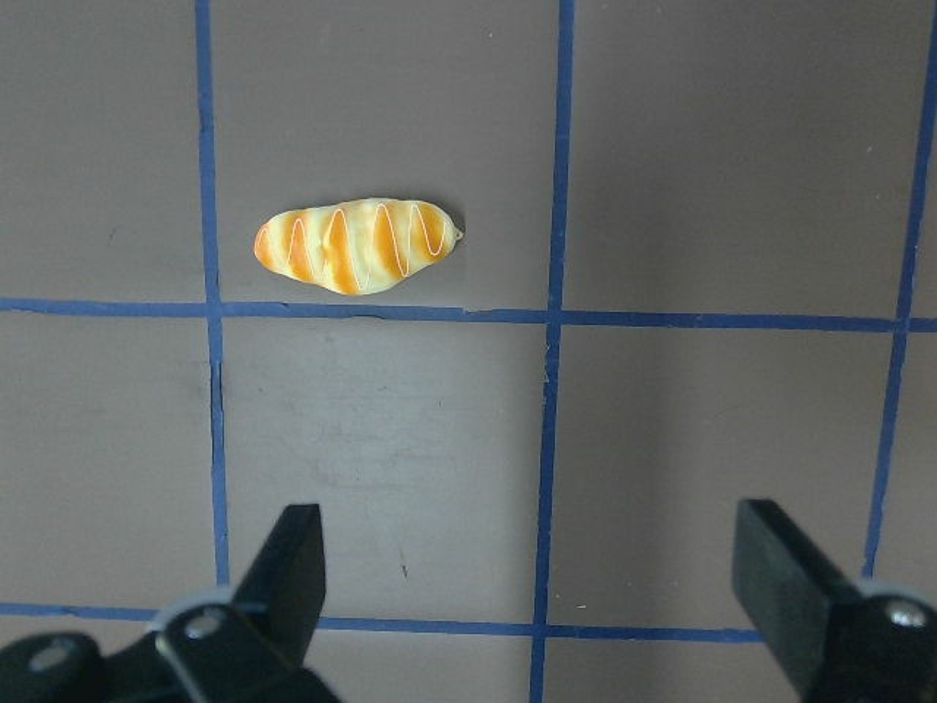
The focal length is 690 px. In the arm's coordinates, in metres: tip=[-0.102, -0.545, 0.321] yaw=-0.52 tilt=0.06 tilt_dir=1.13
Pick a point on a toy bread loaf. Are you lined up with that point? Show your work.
Toy bread loaf: at (356, 248)
Spot straight below the gripper: (510, 335)
Offset right in the picture ~ -0.099 m
Offset up in the picture ~ 0.062 m
Picture right, in the arm's axes = (cos(yaw), sin(yaw)) = (cos(-0.52), sin(-0.52)) = (0.868, -0.497)
Picture up, in the arm's axes = (-sin(yaw), cos(yaw)) = (0.497, 0.868)
Move = offset right * picture right + offset up * picture up = -0.099 * (0.868, -0.497) + 0.062 * (0.497, 0.868) = (-0.055, 0.103) m
Goal = tip + move = (-0.102, -0.545) + (-0.055, 0.103) = (-0.157, -0.442) m
Distance to move = sqrt((-0.055)**2 + 0.103**2) = 0.117 m
Lined up (within 0.02 m)? 0.117 >= 0.02, so no
